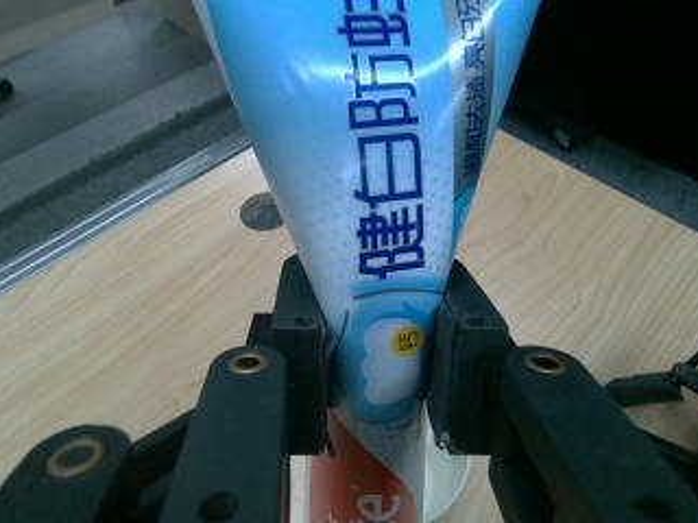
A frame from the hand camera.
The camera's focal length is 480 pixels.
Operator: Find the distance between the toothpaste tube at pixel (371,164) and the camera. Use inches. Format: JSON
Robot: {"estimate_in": 3.0}
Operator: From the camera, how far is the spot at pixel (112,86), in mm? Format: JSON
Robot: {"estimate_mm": 1608}
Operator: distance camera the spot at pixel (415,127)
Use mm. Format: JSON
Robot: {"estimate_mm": 75}
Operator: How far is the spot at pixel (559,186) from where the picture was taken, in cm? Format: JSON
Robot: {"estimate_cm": 45.6}
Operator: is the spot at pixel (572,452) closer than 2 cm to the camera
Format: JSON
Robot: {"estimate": false}
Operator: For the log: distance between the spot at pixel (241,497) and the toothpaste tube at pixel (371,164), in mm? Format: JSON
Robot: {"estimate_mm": 50}
